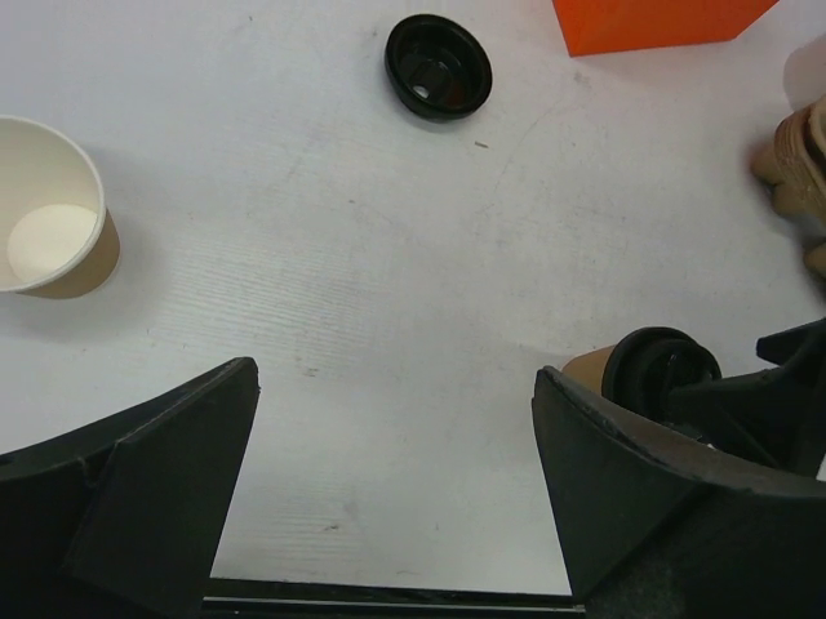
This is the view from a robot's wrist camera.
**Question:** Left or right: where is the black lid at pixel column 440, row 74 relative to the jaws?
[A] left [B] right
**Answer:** [B]

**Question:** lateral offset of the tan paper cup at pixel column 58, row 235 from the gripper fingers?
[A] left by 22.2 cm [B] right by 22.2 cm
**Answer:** [A]

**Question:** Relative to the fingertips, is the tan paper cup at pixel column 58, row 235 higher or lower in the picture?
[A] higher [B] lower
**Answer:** [A]

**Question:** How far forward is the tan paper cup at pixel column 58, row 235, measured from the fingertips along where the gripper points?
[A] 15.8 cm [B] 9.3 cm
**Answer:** [A]

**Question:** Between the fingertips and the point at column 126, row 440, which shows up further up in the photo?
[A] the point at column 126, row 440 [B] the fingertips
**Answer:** [B]

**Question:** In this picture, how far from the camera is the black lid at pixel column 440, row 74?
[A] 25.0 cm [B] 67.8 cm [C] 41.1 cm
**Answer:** [C]

